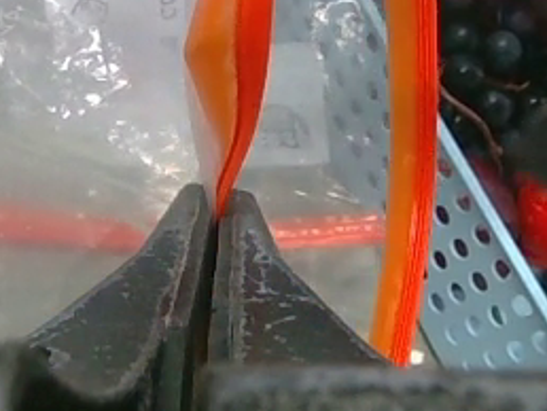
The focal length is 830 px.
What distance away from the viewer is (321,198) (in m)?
0.38

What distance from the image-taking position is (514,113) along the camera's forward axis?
1.201 feet

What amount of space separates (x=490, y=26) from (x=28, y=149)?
20.6 cm

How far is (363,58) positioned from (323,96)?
0.077 ft

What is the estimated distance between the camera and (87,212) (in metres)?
0.34

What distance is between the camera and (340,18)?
34.2 centimetres

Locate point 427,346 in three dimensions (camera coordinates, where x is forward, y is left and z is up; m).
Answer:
(0.378, -0.068, -0.061)

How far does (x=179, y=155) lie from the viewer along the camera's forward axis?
0.36m

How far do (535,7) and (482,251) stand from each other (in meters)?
0.11

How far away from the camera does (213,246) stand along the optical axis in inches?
4.85

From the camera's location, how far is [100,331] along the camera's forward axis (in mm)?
89

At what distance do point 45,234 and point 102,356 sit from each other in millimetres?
254

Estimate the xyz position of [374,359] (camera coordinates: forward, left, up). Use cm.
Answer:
(8.6, -1.0, -1.5)

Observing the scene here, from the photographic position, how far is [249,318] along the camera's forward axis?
0.10 meters

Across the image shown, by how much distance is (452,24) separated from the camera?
1.191 feet

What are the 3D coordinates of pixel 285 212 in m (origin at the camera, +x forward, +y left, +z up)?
(0.367, -0.005, -0.002)

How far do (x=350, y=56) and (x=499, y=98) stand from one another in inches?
2.67
